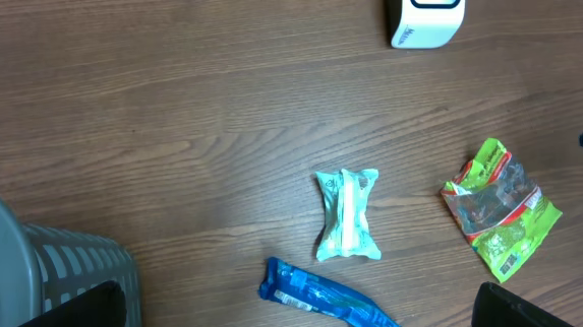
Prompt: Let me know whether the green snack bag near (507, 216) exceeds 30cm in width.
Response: No.

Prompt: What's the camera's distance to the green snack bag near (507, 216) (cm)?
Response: 44.2cm.

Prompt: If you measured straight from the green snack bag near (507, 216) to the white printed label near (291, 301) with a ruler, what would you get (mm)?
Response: 309mm.

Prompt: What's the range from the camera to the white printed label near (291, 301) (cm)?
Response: 40.1cm.

